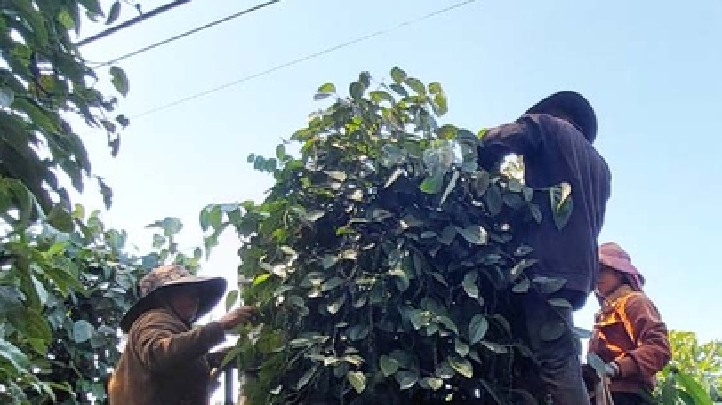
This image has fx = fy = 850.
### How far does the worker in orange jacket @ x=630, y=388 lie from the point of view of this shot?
The worker in orange jacket @ x=630, y=388 sits about 343cm away.

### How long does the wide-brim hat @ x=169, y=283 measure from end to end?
About 45cm.

